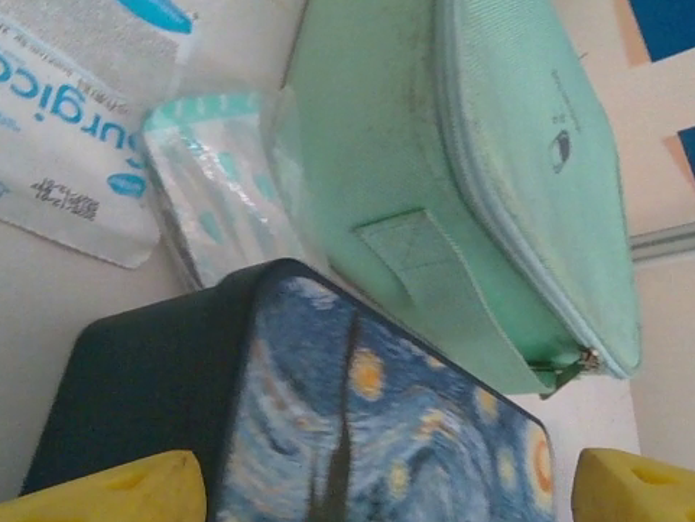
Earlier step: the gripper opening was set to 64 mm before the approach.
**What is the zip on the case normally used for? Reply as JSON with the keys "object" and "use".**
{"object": "zip", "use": "opening and closing the case"}

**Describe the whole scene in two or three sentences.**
A mint-green case with a zip and a fabric handle stands on a pale surface behind a dark box whose lid has a swirling starry-sky painting. To the left are a white packet with blue lettering and a smaller clear packet with teal markings. Two yellow gripper fingertips reach in from the bottom corners.

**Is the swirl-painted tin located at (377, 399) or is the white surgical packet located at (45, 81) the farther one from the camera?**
white surgical packet

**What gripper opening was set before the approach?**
64 mm

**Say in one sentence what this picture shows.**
A dark box with a swirling blue and yellow painted lid sits in front of a mint-green zip case and some plastic packets on a pale surface, with yellow gripper fingers at the bottom edge.

